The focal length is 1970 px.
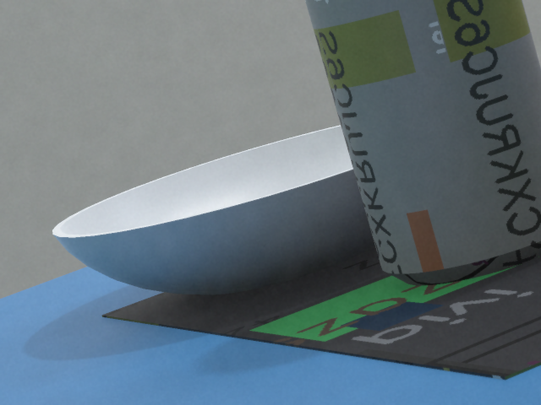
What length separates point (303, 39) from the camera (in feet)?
11.55

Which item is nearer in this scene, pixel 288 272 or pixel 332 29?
pixel 332 29

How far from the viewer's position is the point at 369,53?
2.002ft

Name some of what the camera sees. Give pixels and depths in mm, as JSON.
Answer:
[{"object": "bowl", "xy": [234, 232], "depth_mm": 668}]

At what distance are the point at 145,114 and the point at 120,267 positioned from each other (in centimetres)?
285.0

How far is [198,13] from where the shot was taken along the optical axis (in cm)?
351.3

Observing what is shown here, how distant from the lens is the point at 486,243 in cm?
61.2

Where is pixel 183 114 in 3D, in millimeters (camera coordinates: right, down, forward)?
(-157, -158, 3538)

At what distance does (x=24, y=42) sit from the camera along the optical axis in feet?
11.54

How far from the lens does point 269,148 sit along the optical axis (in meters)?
0.82

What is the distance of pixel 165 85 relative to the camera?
3.53 metres

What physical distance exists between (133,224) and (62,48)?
2.77 metres

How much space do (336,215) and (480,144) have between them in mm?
81

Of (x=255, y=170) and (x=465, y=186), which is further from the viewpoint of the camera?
(x=255, y=170)

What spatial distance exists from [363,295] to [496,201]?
0.06 m

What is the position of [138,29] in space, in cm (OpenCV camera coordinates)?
(-23.6, -31.0, 351.7)

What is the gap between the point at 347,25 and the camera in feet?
2.01
